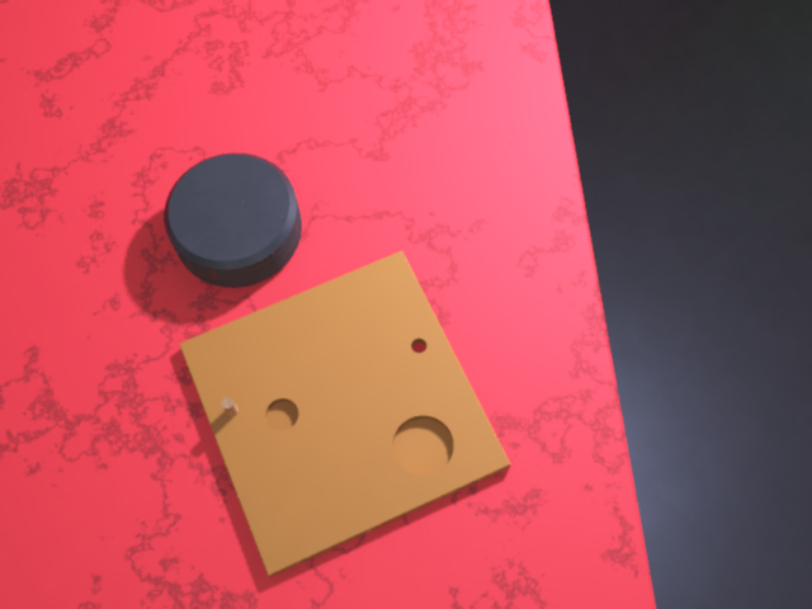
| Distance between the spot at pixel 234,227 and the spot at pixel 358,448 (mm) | 159 |
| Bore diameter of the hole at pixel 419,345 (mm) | 10 |
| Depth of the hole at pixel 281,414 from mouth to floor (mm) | 6 |
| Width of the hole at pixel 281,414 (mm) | 20 |
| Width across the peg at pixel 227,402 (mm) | 7 |
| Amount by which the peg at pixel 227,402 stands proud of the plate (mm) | 16 |
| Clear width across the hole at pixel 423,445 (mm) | 37 |
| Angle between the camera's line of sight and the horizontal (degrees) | 66 |
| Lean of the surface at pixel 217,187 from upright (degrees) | 90 |
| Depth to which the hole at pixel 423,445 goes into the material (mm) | 7 |
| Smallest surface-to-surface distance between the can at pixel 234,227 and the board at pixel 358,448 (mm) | 20 |
